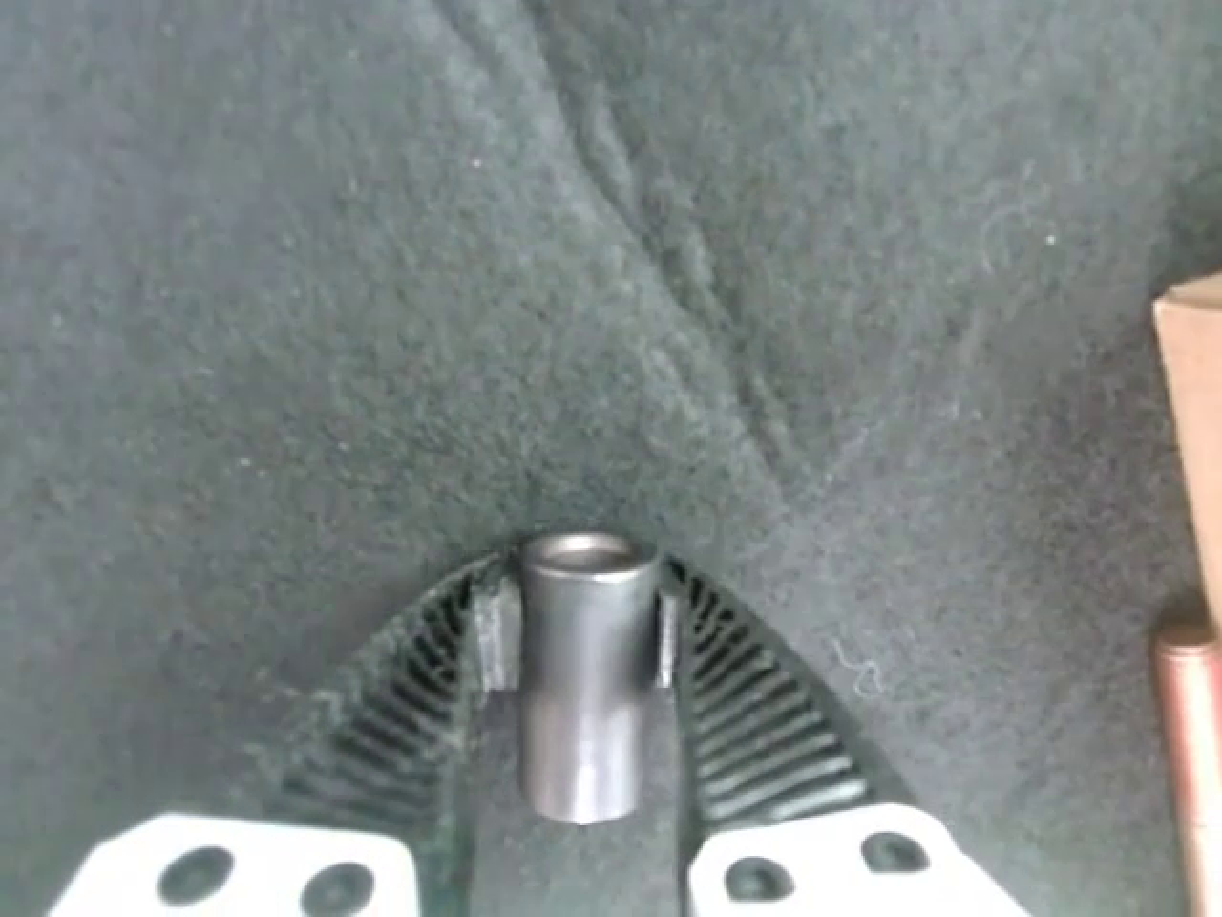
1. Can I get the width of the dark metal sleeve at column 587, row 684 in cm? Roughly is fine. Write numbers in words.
Two centimetres.
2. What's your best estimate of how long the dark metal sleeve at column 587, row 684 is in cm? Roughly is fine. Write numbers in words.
Four centimetres.
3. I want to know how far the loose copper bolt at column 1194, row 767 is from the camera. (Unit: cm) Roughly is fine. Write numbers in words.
Sixteen centimetres.
